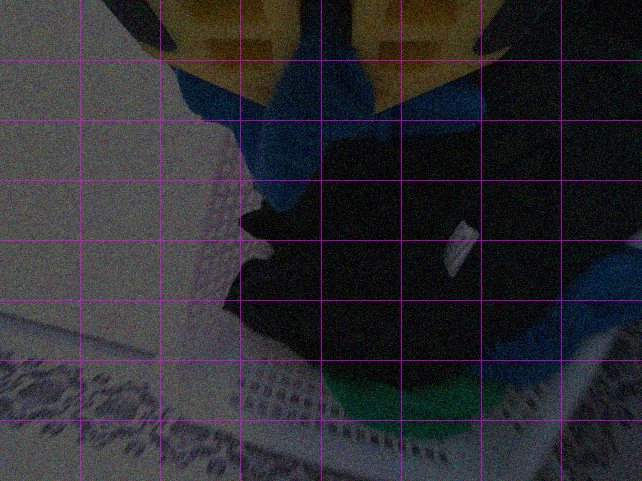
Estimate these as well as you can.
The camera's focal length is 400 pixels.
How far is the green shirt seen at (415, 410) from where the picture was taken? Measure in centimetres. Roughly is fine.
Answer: 28
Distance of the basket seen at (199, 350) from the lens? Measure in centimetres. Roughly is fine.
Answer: 28
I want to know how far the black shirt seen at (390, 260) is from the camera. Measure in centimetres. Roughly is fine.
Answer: 18
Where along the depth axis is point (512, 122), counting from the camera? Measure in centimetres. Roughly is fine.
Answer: 16
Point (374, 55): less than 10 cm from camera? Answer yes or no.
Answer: Yes
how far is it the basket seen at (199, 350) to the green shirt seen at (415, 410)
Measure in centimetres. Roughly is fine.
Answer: 16
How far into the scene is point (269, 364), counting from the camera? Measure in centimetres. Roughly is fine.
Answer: 31
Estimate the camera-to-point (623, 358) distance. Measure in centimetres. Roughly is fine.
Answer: 28
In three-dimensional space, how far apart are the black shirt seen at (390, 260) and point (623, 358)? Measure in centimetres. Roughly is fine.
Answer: 22
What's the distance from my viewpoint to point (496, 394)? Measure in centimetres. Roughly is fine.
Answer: 28
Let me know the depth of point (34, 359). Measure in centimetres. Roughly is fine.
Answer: 34
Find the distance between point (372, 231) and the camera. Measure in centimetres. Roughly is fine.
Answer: 19
